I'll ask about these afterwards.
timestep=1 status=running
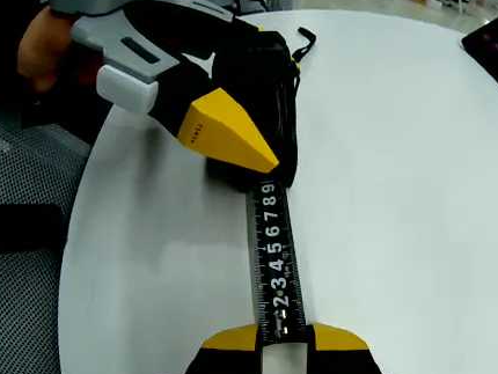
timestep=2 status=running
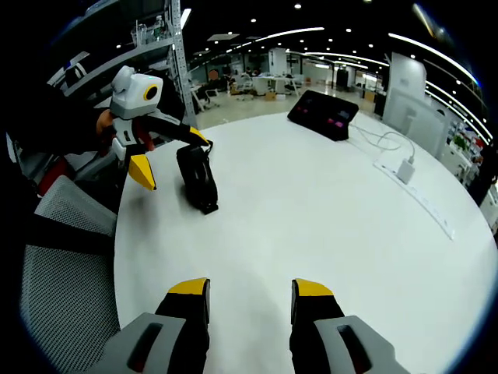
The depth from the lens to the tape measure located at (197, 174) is 0.24 metres.
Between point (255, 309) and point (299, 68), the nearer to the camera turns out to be point (255, 309).
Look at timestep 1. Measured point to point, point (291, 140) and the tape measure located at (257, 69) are 0.05 metres apart.
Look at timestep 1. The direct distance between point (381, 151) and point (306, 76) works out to 0.12 metres.
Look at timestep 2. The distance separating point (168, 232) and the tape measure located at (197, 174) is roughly 0.10 metres.
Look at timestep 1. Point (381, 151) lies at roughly 0.17 metres from the camera.
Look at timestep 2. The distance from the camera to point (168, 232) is 0.23 metres.
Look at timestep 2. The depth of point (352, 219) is 0.22 metres.
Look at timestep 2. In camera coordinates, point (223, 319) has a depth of 0.14 metres.
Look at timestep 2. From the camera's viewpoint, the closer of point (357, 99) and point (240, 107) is point (240, 107).
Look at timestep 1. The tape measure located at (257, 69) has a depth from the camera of 0.12 metres.
